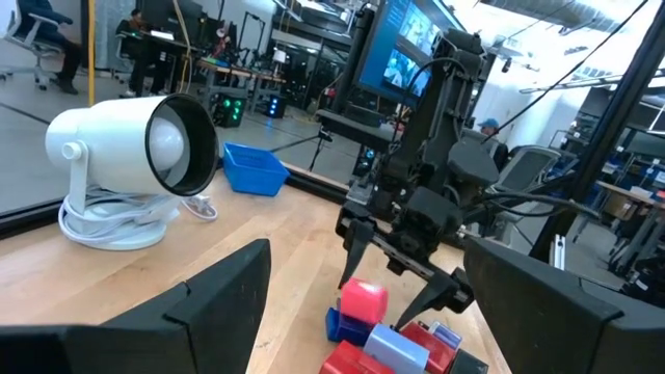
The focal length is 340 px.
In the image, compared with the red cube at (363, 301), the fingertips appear higher.
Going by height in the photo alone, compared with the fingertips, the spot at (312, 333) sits lower.
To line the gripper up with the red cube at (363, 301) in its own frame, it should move 1.7 cm right and 15.9 cm down.
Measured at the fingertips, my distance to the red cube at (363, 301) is 23.8 cm.
